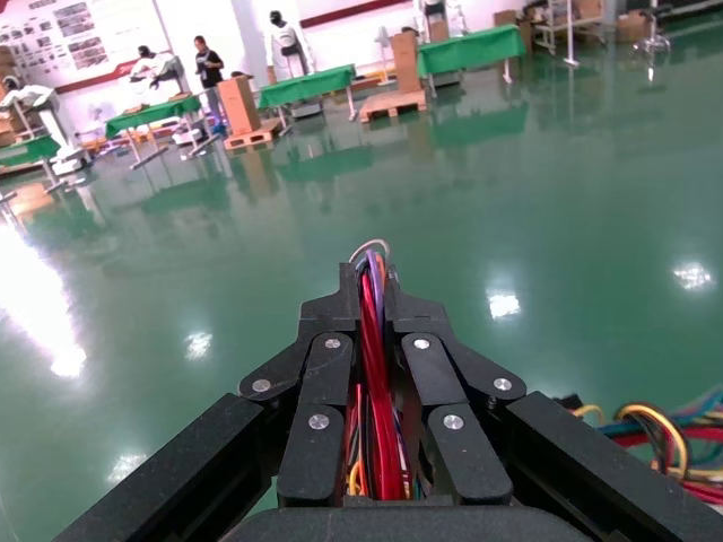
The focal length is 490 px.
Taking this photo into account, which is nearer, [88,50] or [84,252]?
[84,252]

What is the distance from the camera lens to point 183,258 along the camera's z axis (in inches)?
131.30

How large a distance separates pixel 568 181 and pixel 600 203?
0.43 m

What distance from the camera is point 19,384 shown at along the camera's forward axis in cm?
231.1

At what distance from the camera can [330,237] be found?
10.293 feet

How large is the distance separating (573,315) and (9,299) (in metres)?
3.56

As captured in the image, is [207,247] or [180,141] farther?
[180,141]

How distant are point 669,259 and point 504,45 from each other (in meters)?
4.92

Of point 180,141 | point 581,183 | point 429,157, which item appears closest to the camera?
point 581,183

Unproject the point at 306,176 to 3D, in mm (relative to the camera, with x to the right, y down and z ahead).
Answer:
(-506, -862, 4495)

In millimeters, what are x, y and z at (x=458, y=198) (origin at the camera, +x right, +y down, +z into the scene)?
(630, -479, 3286)

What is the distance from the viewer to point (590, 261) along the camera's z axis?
2267 millimetres

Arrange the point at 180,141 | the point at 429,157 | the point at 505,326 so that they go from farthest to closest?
the point at 180,141, the point at 429,157, the point at 505,326

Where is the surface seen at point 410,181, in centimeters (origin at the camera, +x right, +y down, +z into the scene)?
(36.7, -68.0, 376.9)

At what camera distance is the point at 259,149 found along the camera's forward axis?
6.01 meters

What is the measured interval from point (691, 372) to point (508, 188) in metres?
1.89

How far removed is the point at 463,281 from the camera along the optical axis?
2.32 m

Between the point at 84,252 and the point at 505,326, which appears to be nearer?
the point at 505,326

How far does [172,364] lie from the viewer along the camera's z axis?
7.202ft

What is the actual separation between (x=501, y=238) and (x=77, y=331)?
2.39 metres

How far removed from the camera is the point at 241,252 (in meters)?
3.21

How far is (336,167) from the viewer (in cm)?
454.6

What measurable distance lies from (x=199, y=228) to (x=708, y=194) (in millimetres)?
3295
